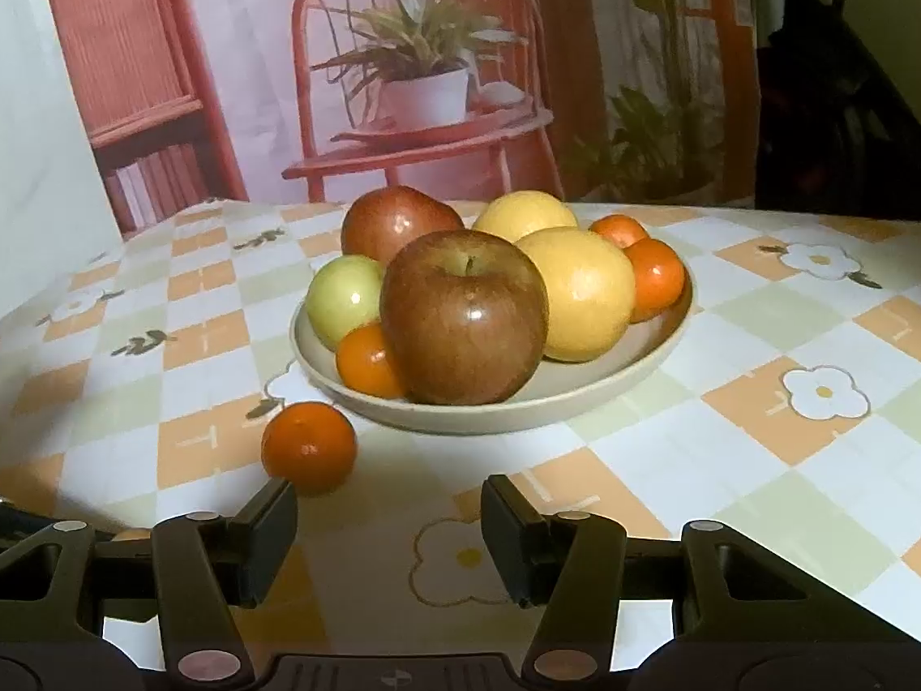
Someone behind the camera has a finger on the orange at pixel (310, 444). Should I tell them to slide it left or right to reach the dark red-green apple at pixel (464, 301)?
right
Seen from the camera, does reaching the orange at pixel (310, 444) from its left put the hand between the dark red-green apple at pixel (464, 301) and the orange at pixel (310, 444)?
no
